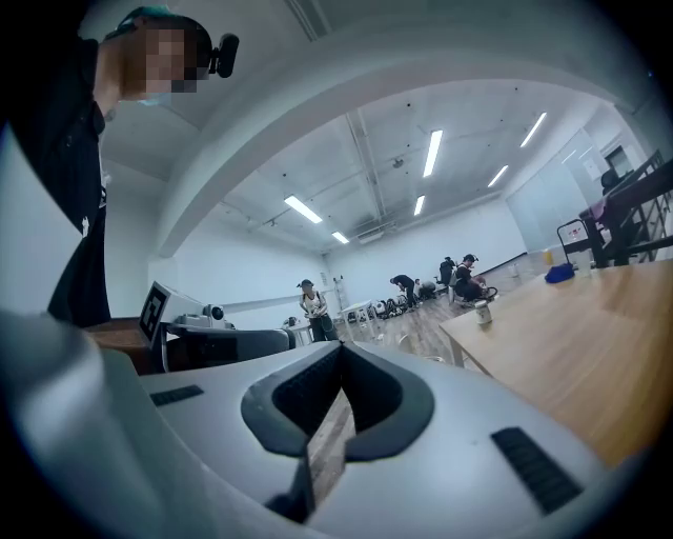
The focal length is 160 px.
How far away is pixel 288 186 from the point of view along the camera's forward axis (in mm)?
2910

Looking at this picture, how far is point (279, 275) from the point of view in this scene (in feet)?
12.825

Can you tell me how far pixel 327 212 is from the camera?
14.217 feet

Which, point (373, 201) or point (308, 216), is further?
point (373, 201)

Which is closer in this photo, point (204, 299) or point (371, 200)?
point (204, 299)

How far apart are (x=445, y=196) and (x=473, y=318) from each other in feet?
20.213

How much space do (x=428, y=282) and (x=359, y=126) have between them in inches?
197.78

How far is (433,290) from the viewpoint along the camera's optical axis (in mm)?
4959

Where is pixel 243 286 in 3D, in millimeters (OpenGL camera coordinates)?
(-1917, -477, -2801)

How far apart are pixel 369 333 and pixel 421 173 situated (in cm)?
466.2

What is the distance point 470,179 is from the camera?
15.337 feet

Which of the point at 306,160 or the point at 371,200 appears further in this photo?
the point at 371,200

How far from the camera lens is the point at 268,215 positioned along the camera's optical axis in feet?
11.347

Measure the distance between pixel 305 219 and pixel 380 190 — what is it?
2.187 meters

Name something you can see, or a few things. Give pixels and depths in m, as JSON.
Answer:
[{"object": "paper cup", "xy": [483, 311], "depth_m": 0.552}]

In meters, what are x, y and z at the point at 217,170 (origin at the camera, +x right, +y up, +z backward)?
(-0.904, 0.676, -0.879)

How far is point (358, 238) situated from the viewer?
623.8 centimetres

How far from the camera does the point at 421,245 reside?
5653 millimetres
